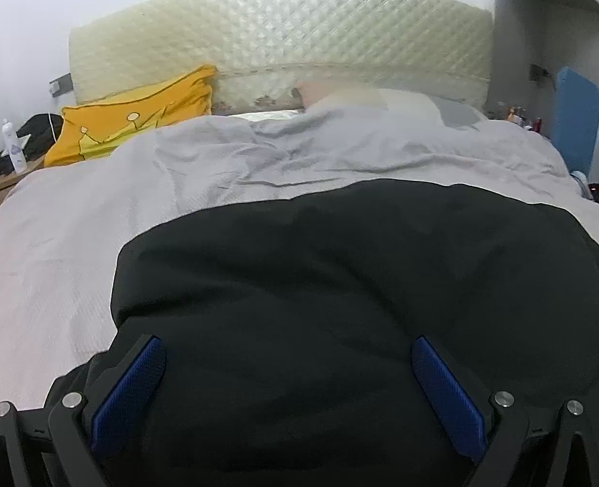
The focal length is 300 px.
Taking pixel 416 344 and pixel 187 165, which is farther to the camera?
pixel 187 165

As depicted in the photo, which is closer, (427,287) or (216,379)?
(216,379)

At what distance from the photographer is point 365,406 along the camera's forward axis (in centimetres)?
9.6

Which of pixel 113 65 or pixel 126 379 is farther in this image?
pixel 113 65

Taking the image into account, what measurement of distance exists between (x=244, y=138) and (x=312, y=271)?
0.486 meters

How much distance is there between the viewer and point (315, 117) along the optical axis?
1.999 feet

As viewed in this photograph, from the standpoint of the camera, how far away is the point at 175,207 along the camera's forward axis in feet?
1.439

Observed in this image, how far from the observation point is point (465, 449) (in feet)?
0.205

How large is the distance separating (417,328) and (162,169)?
519mm

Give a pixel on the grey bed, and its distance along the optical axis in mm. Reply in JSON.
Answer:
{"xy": [54, 263], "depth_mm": 354}

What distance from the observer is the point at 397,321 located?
0.409 ft

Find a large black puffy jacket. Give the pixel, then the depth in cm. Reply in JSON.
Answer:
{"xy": [342, 302], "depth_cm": 12.9}

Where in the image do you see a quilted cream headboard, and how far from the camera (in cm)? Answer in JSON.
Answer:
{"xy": [285, 33], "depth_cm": 86.1}

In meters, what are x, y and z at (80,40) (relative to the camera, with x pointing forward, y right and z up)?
(0.710, -0.849, 0.810)

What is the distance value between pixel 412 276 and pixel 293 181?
1.389 feet

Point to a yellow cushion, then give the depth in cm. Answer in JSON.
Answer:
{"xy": [136, 119], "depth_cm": 78.1}

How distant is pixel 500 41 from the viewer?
34.20 inches

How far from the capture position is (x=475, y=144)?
61.9cm

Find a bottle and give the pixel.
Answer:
(14,146)

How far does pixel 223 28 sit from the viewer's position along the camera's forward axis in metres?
0.816

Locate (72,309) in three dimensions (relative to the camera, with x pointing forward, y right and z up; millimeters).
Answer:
(294, -293, -84)

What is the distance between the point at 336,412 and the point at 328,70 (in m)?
1.101

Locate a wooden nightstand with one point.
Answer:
(2, 189)
